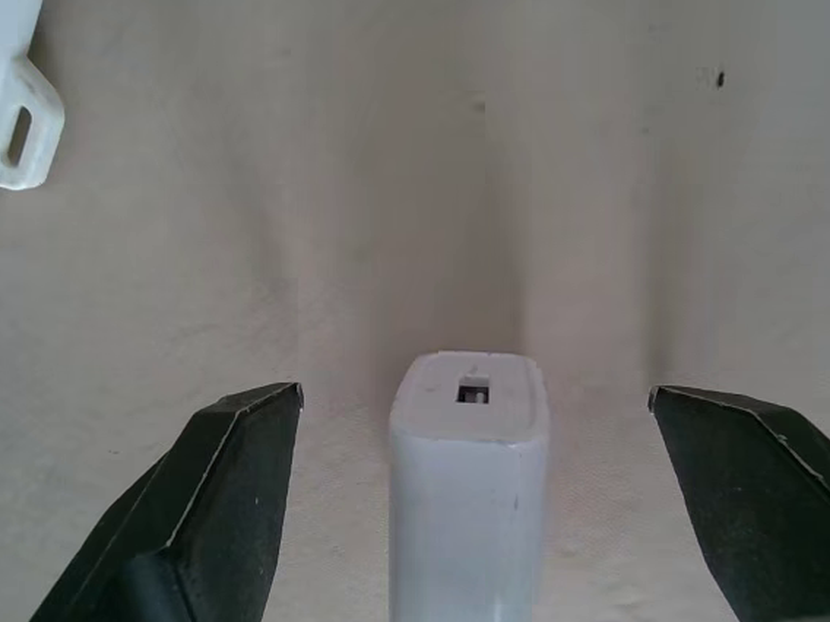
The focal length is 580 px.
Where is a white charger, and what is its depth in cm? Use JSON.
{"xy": [468, 494], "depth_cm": 7.5}
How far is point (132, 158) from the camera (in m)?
0.110
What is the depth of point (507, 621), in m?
0.079
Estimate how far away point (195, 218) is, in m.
0.112
